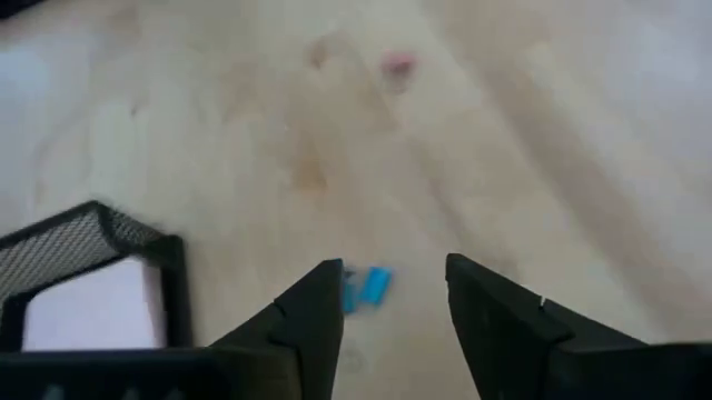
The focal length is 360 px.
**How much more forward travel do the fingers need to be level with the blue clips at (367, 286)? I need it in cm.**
Roughly 4.1 cm.

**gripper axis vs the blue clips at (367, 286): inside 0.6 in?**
No.

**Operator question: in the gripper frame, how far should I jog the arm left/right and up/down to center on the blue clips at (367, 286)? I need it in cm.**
0.6 cm left; 3.3 cm down.

